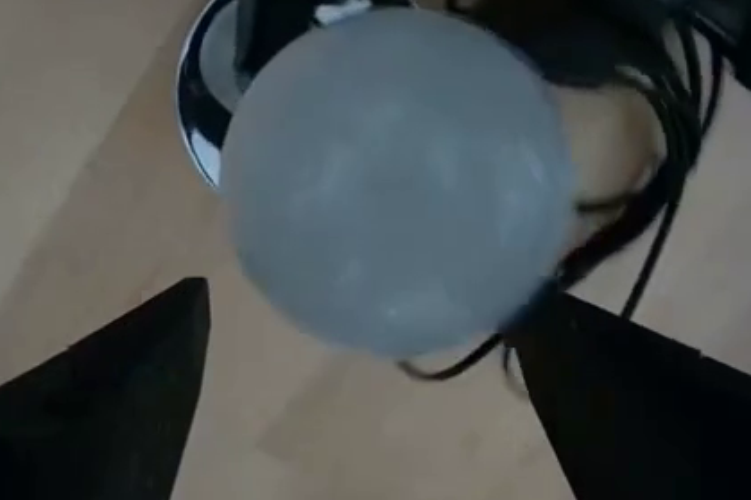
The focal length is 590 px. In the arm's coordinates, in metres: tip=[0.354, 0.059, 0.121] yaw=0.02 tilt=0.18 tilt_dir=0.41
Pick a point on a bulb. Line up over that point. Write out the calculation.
Bulb: pixel (398, 180)
Going straight down, the gripper lands at: (359, 299)
Gap right in the image ≈ 0.002 m
Gap up in the image ≈ 0.027 m
Image right, in the arm's axes = (cos(yaw), sin(yaw)) = (cos(0.02), sin(0.02)) = (1.000, 0.020)
Image up, in the arm's axes = (-sin(yaw), cos(yaw)) = (-0.020, 1.000)
Move = gap right * image right + gap up * image up = 0.002 * (1.000, 0.020) + 0.027 * (-0.020, 1.000) = (0.001, 0.027) m
New position = tip + move = (0.354, 0.059) + (0.001, 0.027) = (0.355, 0.086) m
Distance to move = sqrt(0.001^2 + 0.027^2) = 0.027 m
Already lined up (within 0.02 m)? 0.027 >= 0.02, so no
